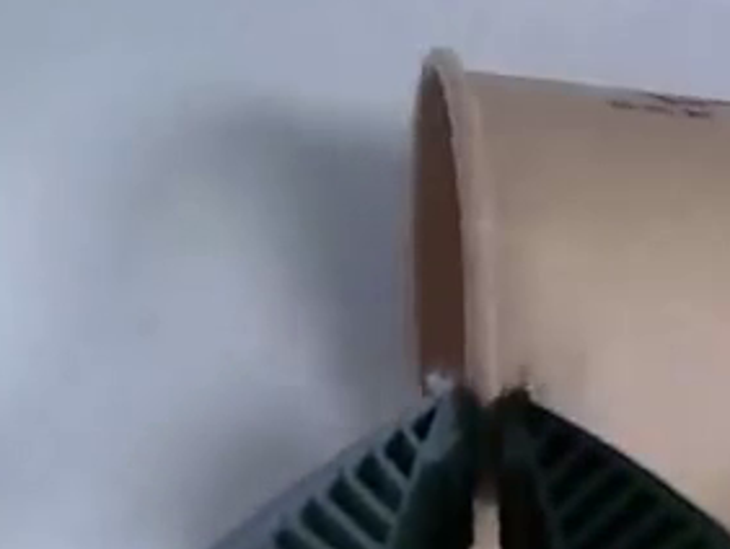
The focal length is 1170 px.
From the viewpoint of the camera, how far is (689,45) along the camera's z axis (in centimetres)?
18.5

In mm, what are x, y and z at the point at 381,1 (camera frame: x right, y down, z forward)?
(2, -42, 181)

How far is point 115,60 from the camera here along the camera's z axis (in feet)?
0.59

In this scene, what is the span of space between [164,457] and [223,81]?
0.06 metres

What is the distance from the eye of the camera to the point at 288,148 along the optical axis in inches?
7.16

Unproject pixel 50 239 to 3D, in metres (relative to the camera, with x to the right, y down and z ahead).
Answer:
(-0.046, -0.005, 0.183)

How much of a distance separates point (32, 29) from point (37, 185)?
23mm

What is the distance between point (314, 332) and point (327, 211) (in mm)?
19

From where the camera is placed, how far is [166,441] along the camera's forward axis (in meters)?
0.19

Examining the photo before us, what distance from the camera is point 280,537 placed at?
0.11 metres

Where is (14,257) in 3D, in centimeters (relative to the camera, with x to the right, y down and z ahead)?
(-5.1, -0.3, 18.3)

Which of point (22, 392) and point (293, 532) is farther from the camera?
point (22, 392)

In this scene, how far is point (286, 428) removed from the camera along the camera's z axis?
187 mm

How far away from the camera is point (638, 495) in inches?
4.30

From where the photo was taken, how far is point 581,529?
10.7cm

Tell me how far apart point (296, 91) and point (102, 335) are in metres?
0.05

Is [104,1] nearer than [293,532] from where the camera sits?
No

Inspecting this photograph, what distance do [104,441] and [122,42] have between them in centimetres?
6.0

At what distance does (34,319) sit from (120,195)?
22mm

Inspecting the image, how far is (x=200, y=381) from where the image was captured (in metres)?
0.19
